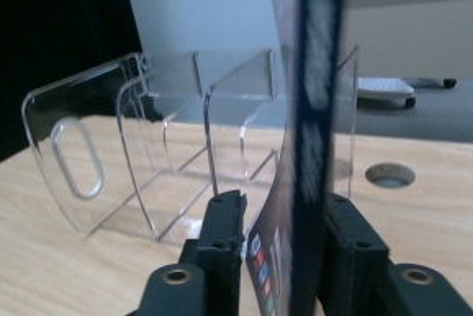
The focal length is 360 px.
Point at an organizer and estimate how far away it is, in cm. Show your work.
Position in the image: (174, 97)
Opposite edges: (153, 57), (161, 240)
Apparent size = sqrt((161 - 153)^2 + (240 - 57)^2) = 183 px
Real size: about 18.9 cm
Depth = focal length * real size / apparent size = 360 * 18.9 / 183 = 37.2 cm
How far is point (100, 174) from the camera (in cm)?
35.8
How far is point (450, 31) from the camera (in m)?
1.149
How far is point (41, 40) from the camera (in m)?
1.380
